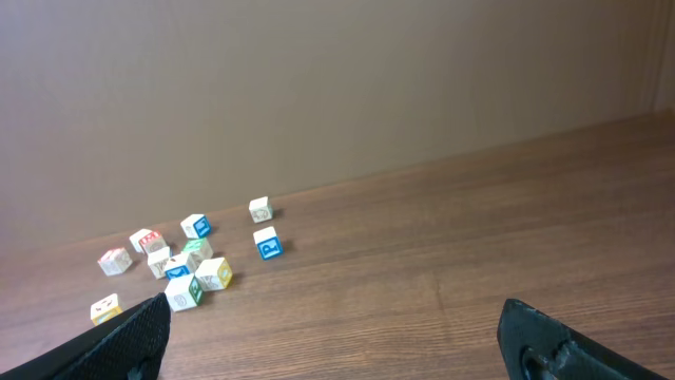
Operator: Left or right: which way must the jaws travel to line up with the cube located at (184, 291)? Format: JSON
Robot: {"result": "left"}
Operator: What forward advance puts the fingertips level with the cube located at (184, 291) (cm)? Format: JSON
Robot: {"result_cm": 23.9}
